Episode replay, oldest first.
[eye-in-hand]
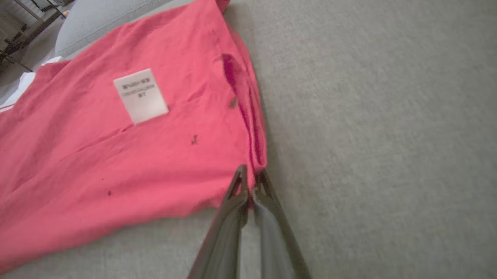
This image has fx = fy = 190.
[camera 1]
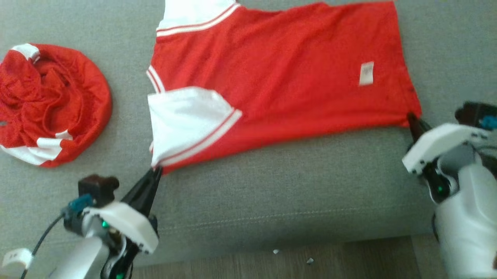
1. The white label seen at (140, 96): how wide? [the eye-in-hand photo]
2.8 centimetres
